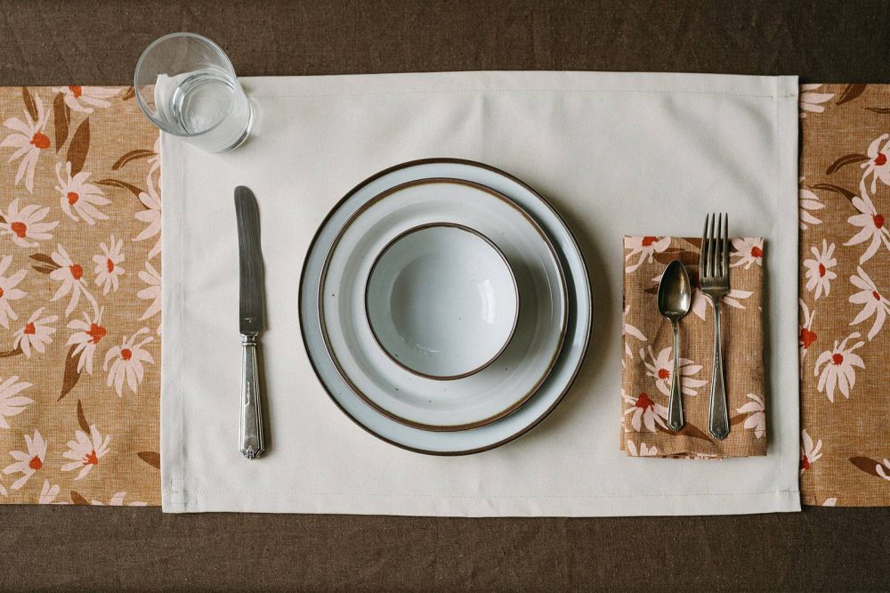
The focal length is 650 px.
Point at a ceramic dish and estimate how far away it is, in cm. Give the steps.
Position in the image: (546, 389)
Opposite edges: (353, 189), (532, 426)
Apparent size = sqrt((532 - 353)^2 + (426 - 189)^2) = 297 px
Real size: about 24.7 cm
Depth = focal length * real size / apparent size = 650 * 24.7 / 297 = 54.1 cm
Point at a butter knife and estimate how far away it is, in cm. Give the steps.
Position in the image: (251, 319)
Opposite edges: (246, 188), (254, 458)
Apparent size = sqrt((254 - 246)^2 + (458 - 188)^2) = 270 px
Real size: about 23.5 cm
Depth = focal length * real size / apparent size = 650 * 23.5 / 270 = 56.6 cm
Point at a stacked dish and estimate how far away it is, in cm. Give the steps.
Position in the image: (444, 306)
Opposite edges: (375, 175), (516, 434)
Apparent size = sqrt((516 - 375)^2 + (434 - 175)^2) = 295 px
Real size: about 24.4 cm
Depth = focal length * real size / apparent size = 650 * 24.4 / 295 = 53.8 cm
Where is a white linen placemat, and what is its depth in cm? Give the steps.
Position in the image: (584, 179)
Opposite edges: (165, 348), (793, 219)
Apparent size = sqrt((793 - 165)^2 + (348 - 219)^2) = 641 px
Real size: about 56.2 cm
Depth = focal length * real size / apparent size = 650 * 56.2 / 641 = 57.0 cm
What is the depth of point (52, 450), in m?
0.579
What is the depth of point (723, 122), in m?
0.569
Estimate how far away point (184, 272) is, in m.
0.575
